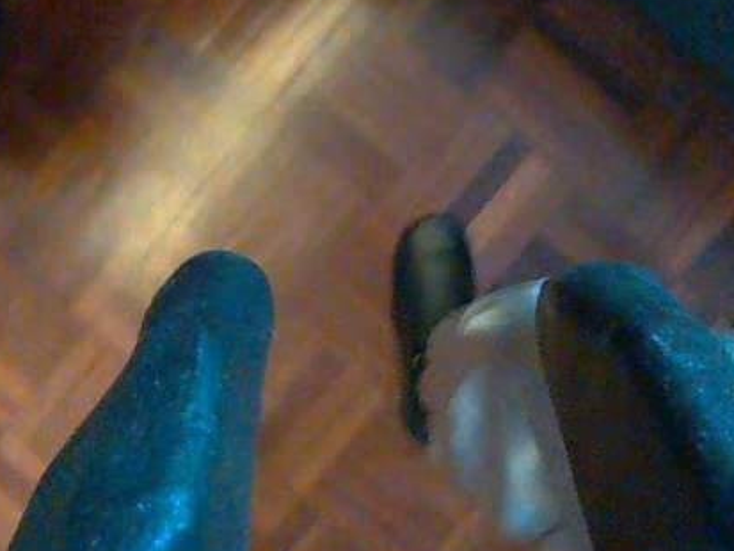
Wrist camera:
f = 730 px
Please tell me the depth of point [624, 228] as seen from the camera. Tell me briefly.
From where the picture was taken, point [624, 228] is about 64.9 centimetres away.
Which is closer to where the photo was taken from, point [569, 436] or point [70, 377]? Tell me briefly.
Of point [569, 436] and point [70, 377], the shallower in depth is point [569, 436].
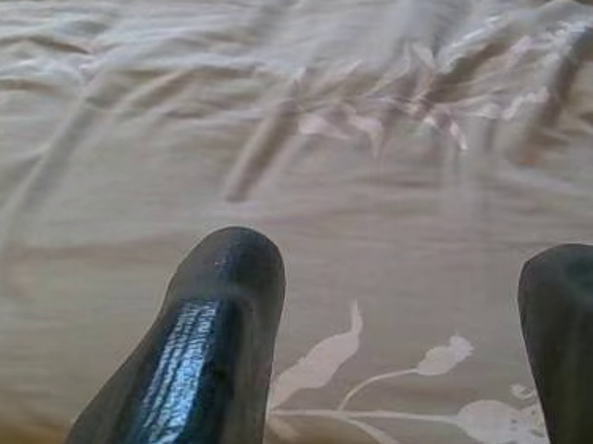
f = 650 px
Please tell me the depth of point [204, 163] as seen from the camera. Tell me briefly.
From where the picture was taken, point [204, 163] is about 42.6 centimetres away.
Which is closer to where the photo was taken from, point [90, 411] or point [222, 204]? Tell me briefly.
Of point [90, 411] and point [222, 204], the shallower in depth is point [90, 411].
